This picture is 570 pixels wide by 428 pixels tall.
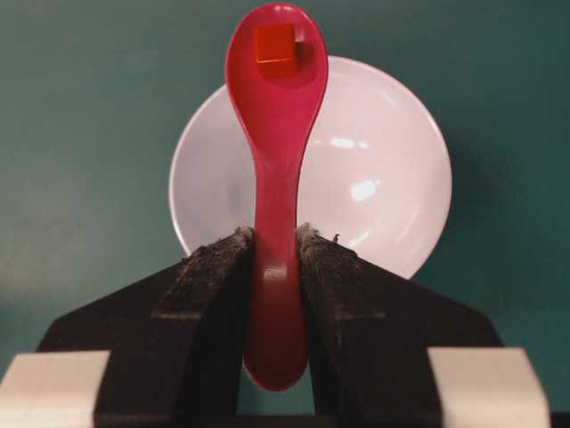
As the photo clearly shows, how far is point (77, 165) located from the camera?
0.41 meters

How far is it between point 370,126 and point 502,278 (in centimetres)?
12.5

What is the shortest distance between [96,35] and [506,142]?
0.31 meters

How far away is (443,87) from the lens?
40.0 centimetres

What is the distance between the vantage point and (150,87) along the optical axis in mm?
426

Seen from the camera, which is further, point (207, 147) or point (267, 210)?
point (207, 147)

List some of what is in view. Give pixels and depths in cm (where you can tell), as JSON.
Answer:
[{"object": "spoon", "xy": [275, 134], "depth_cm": 16.5}, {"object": "bowl", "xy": [382, 177], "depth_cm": 36.5}, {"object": "block", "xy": [275, 43]}]

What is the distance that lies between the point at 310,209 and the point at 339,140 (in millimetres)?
51

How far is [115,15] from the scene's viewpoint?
449 millimetres

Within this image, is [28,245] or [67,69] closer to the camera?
[28,245]

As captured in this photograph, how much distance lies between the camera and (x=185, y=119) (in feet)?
1.36

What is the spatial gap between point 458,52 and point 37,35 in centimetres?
31.8

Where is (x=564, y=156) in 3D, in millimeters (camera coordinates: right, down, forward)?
(184, -43, 376)

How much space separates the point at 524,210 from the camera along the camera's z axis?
0.37 m

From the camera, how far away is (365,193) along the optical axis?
0.37 m

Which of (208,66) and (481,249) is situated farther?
(208,66)

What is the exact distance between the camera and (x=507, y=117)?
389 mm

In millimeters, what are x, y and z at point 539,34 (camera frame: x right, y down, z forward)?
(181, -131, 405)
